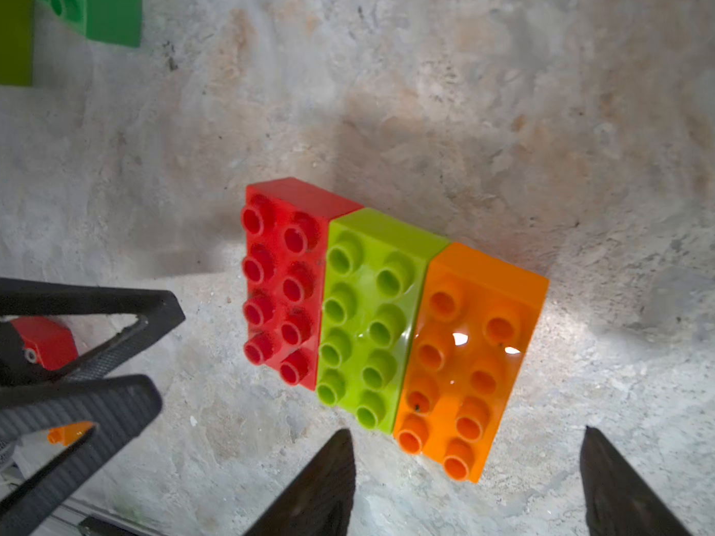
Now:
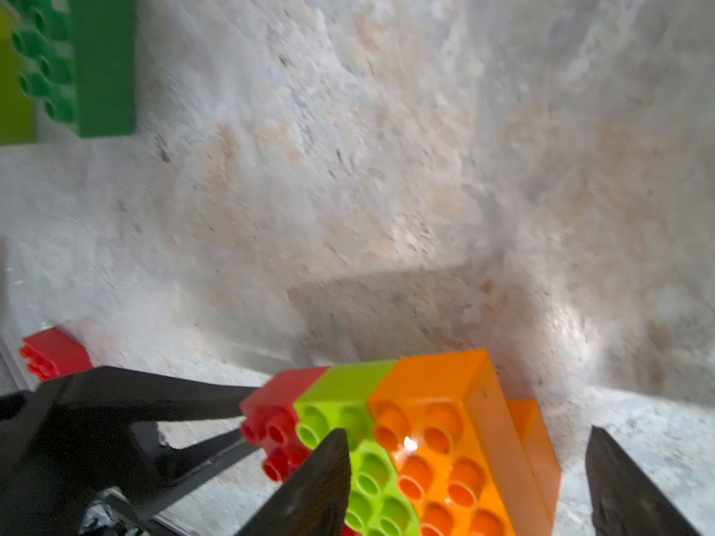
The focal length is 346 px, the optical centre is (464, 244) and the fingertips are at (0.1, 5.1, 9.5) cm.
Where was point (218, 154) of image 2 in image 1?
[231, 46]
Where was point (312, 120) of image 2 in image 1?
out of view
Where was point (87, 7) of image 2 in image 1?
out of view
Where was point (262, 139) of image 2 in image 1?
[279, 16]
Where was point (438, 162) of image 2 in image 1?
out of view
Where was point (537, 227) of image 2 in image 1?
[569, 39]
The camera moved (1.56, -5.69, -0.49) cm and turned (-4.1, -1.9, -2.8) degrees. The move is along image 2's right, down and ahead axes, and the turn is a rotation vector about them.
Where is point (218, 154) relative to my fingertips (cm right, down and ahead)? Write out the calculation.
Match in image 1: (231, 46)
Lens distortion: small
Corrected for the turn = (231, 46) rotated by (4.1, 1.9, 2.8) degrees = (248, 5)
Parallax in y = 5 - 154 = -149 px
Pixels from centre = 5 - 244 = -239 px
Depth = (focal length · move down - pixels from centre · move ahead) / parallax = (346 · (-5.69) - (-239) · (-0.49)) / (-149) = (-1968.74 - 117.11) / (-149) = -2085.85 / (-149) = 14.0 cm
Right of the camera ≈ -9.9 cm
Down from the camera ≈ -3.4 cm
From the fingertips = (right, down, depth) - fingertips = (-9.9, -3.4, 14.0) - (0.1, 5.1, 9.5) = (-10.0, -8.5, 4.5) cm
Between the fingers? no
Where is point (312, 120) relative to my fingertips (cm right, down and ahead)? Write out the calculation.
Match in image 1: out of view, so can't triangulate
Depth ≈ 12.2 cm
Right of the camera ≈ -5.4 cm
Down from the camera ≈ -4.1 cm
From the fingertips = (right, down, depth) - fingertips = (-5.4, -4.1, 12.2) - (0.1, 5.1, 9.5) = (-5.5, -9.2, 2.7) cm
Between the fingers? no
